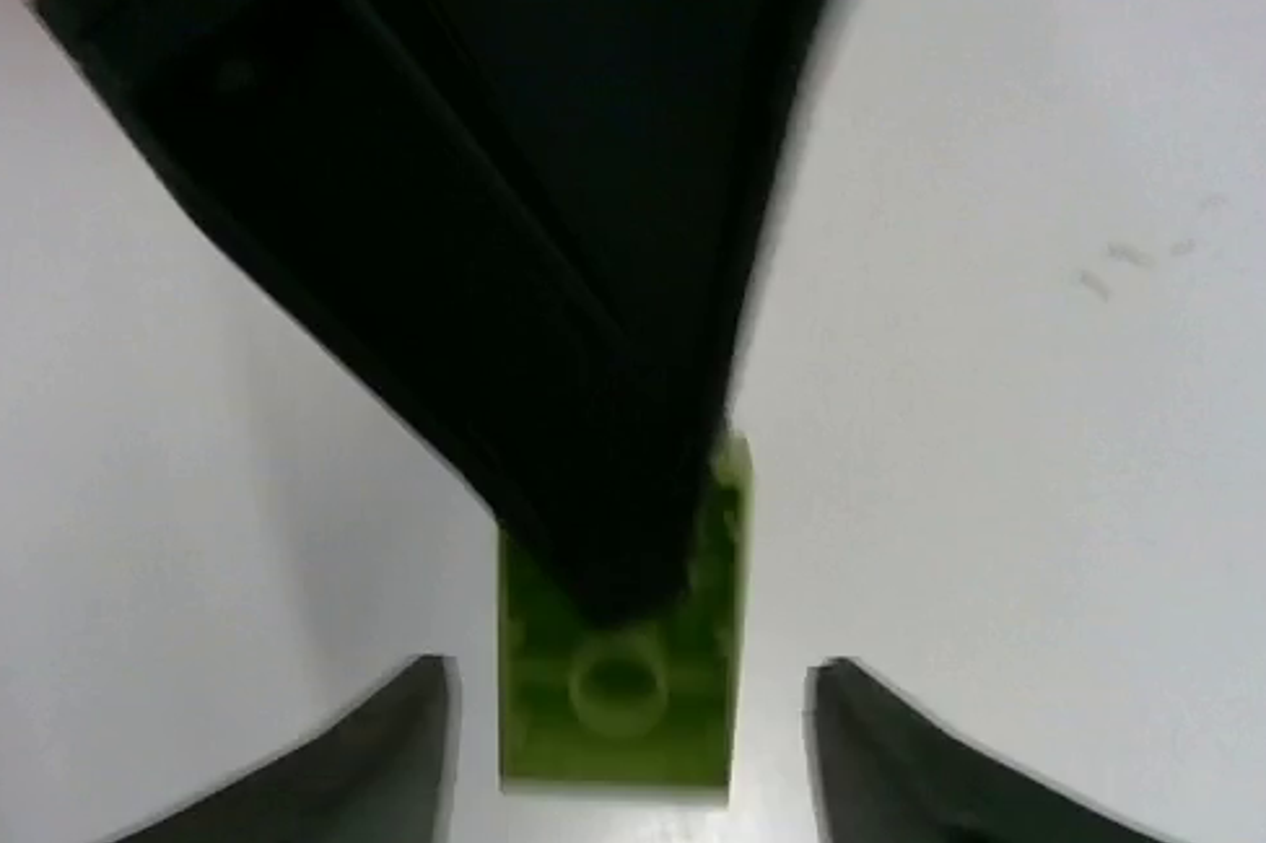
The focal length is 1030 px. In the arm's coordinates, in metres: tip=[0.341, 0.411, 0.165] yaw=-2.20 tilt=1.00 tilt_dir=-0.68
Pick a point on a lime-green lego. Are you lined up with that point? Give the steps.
Lime-green lego: pixel (626, 704)
Where the gripper would land if lowered straight down: (630, 682)
Offset right in the picture: about -0.001 m
Offset up in the picture: about -0.003 m
Picture right, in the arm's axes = (cos(yaw), sin(yaw)) = (cos(-2.20), sin(-2.20)) = (-0.589, -0.808)
Picture up, in the arm's axes = (-sin(yaw), cos(yaw)) = (0.808, -0.589)
Move = offset right * picture right + offset up * picture up = -0.001 * (-0.589, -0.808) + (-0.003) * (0.808, -0.589) = (-0.002, 0.003) m
Goal = tip + move = (0.341, 0.411) + (-0.002, 0.003) = (0.339, 0.414) m
Distance to move = sqrt((-0.002)^2 + 0.003^2) = 0.004 m
Lined up (within 0.02 m)? 0.004 < 0.02, so yes
